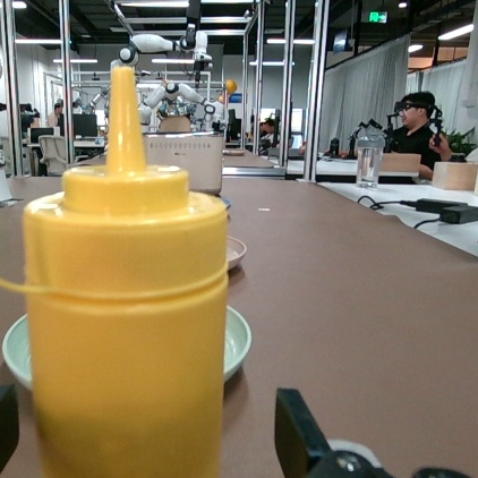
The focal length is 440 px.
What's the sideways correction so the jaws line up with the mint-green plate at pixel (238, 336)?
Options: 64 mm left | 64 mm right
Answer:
64 mm right
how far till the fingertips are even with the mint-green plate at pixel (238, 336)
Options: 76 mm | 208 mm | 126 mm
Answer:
208 mm
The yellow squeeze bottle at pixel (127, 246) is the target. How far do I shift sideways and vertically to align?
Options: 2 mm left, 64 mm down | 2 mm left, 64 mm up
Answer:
2 mm left, 64 mm up
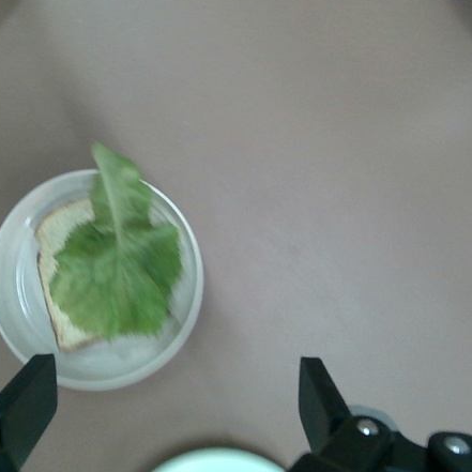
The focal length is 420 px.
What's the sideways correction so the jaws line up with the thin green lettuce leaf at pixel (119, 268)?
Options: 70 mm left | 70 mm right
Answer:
70 mm left
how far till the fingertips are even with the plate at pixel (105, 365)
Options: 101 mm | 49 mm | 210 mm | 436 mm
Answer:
210 mm
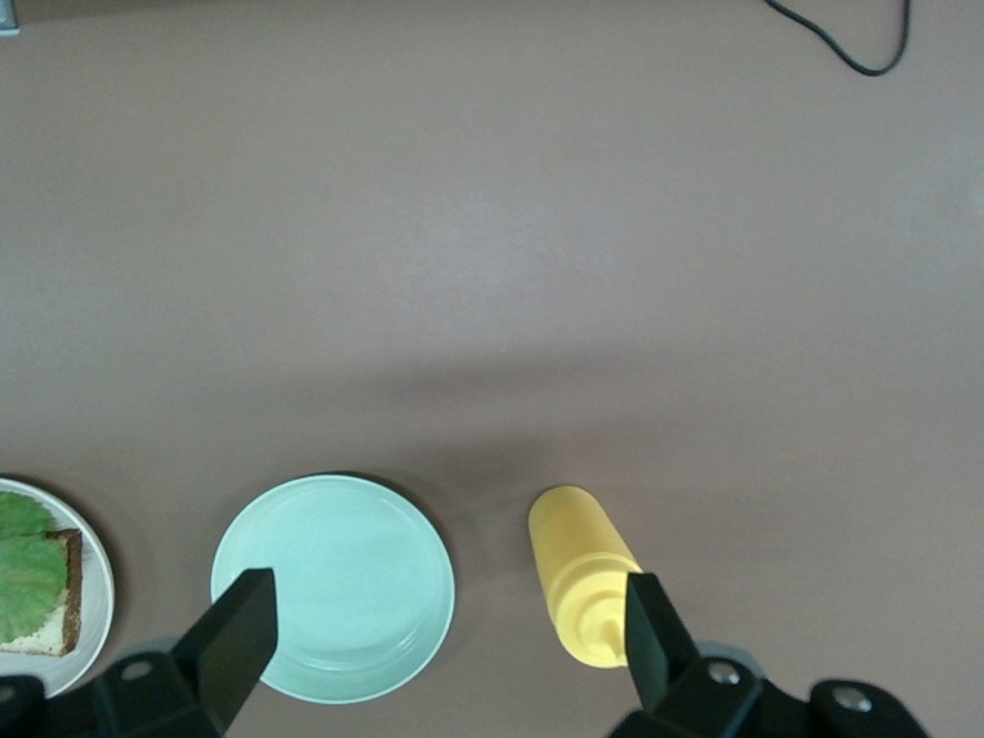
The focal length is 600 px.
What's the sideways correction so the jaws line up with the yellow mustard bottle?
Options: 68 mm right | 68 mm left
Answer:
68 mm right
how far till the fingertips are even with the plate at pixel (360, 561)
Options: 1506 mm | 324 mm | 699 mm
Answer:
324 mm
